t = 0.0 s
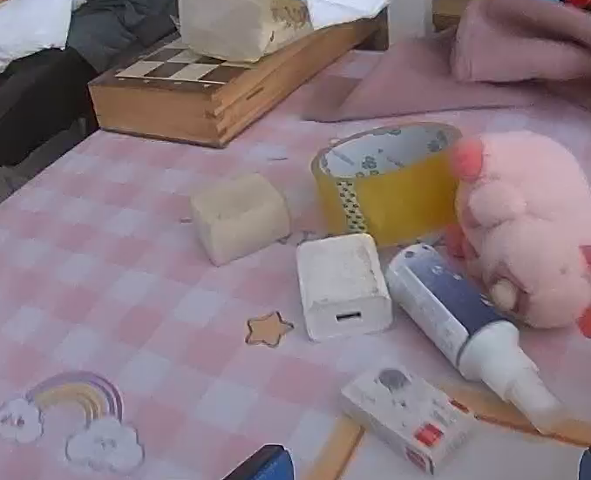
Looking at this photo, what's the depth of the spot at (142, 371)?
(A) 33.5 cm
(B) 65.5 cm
(A) 33.5 cm
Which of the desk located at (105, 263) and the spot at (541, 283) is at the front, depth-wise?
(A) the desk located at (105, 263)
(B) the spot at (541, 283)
(B) the spot at (541, 283)
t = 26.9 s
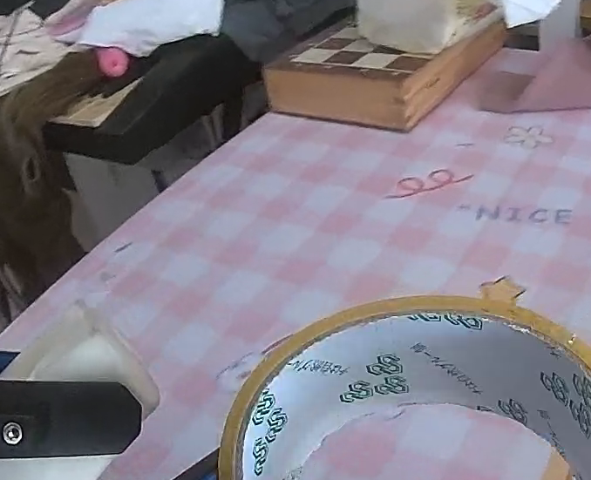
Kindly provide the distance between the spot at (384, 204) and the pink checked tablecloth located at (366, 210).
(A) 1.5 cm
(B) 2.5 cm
(A) 1.5 cm
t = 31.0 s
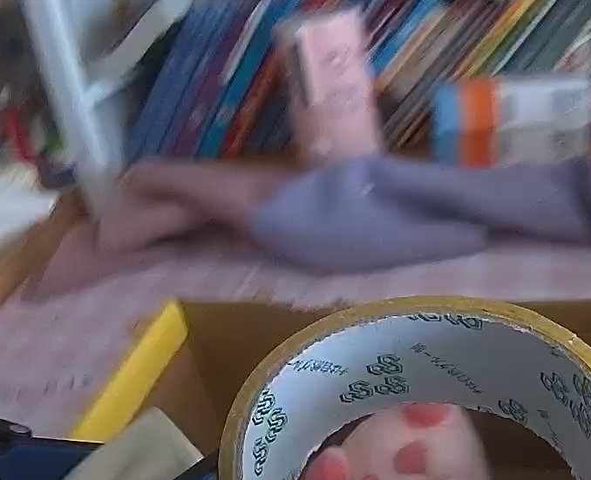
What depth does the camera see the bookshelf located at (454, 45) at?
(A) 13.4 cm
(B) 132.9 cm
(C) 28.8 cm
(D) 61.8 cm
(D) 61.8 cm
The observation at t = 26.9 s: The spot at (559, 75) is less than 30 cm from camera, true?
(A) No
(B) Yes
(A) No
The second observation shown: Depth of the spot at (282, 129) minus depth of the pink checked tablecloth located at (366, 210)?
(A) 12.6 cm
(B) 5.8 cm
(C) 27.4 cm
(A) 12.6 cm
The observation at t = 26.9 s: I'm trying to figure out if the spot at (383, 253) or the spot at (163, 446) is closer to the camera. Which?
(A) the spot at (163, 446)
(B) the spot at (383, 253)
(A) the spot at (163, 446)
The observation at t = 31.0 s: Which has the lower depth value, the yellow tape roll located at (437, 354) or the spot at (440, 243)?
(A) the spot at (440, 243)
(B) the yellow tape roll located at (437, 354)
(B) the yellow tape roll located at (437, 354)
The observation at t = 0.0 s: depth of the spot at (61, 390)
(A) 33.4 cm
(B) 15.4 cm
(A) 33.4 cm
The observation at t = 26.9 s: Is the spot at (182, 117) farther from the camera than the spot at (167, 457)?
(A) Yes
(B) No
(A) Yes
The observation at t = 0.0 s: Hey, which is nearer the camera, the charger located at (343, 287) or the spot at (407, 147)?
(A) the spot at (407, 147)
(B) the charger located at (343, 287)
(B) the charger located at (343, 287)
